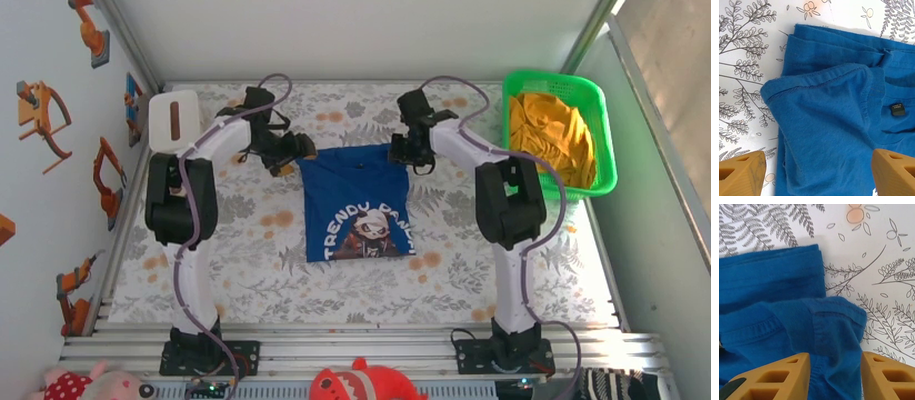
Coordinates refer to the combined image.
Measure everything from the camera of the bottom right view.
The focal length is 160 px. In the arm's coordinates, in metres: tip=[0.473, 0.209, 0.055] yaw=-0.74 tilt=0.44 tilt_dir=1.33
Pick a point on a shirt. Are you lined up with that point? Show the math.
Shirt: pixel (830, 327)
Where the gripper would land: (839, 353)
Gap right in the image: about -0.006 m
Gap up in the image: about 0.017 m
Image right, in the arm's axes = (cos(yaw), sin(yaw)) = (cos(-0.74), sin(-0.74)) = (0.738, -0.674)
Image up, in the arm's axes = (-sin(yaw), cos(yaw)) = (0.674, 0.738)
Move = gap right * image right + gap up * image up = -0.006 * (0.738, -0.674) + 0.017 * (0.674, 0.738) = (0.007, 0.017) m
New position = tip + move = (0.473, 0.209) + (0.007, 0.017) = (0.480, 0.226) m
Distance to move = sqrt(0.007^2 + 0.017^2) = 0.018 m
Lined up (within 0.02 m)? 0.018 < 0.02, so yes
